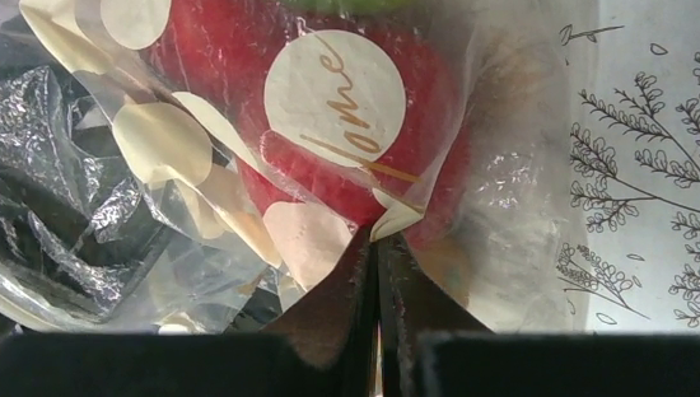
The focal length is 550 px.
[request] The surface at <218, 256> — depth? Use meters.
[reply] 0.184
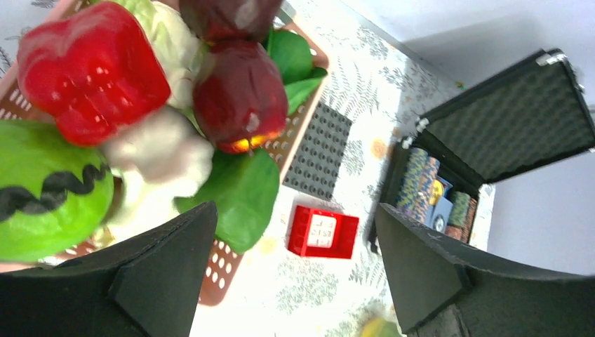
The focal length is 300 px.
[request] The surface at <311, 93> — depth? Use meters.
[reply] 0.324
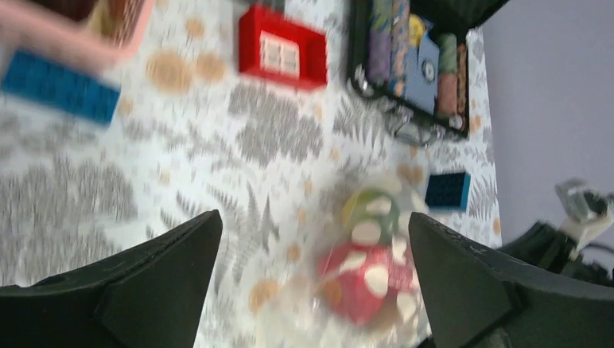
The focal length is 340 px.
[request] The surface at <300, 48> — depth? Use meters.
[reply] 0.411
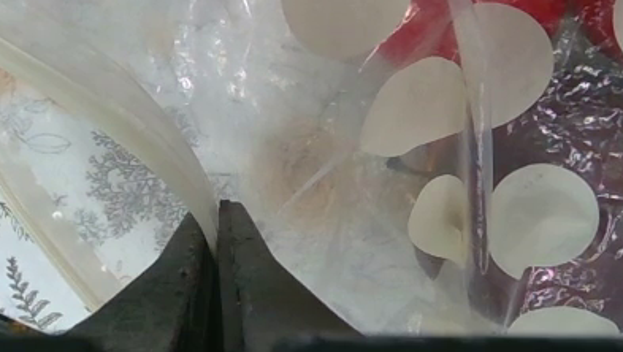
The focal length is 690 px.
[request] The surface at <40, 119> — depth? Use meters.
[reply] 0.276
